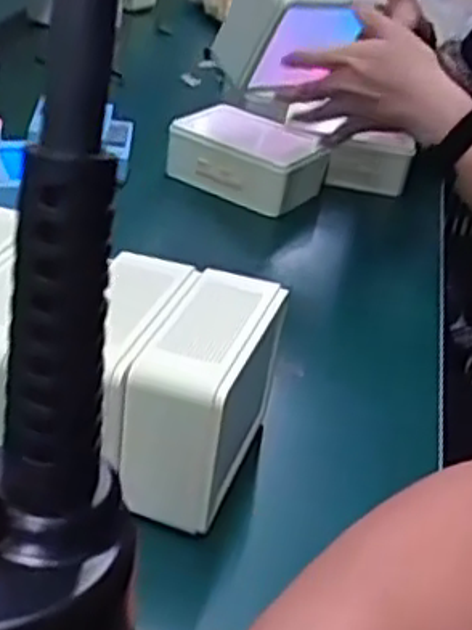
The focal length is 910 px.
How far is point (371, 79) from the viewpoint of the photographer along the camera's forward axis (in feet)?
2.65

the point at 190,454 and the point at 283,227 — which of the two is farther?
the point at 283,227

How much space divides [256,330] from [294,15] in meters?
0.37

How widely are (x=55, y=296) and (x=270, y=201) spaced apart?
31.98 inches

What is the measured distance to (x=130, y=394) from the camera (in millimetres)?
472

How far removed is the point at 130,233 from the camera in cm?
92.0

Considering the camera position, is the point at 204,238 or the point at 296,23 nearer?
the point at 296,23

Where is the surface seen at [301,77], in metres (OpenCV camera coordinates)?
(0.057, -0.210, 0.844)

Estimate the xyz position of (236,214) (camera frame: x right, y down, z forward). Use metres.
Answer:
(0.000, -0.098, 0.918)

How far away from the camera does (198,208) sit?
91.3 centimetres

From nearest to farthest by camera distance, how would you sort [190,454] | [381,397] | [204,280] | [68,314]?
[68,314] < [190,454] < [204,280] < [381,397]

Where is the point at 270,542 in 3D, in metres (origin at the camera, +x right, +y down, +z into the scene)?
(0.030, 0.198, 0.784)

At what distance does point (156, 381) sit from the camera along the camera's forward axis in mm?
469

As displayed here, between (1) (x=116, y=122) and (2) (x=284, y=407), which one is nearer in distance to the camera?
(2) (x=284, y=407)

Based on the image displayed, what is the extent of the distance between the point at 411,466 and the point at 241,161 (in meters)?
0.34

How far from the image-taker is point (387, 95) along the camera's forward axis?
2.675 ft

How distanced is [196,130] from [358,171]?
181 mm

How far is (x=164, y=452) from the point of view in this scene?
48.7cm

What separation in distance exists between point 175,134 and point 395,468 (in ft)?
1.29

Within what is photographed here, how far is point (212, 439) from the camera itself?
1.566ft

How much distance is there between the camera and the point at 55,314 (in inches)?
4.00

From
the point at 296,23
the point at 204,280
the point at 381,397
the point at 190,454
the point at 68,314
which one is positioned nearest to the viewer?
the point at 68,314

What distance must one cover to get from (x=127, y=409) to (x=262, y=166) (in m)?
0.46
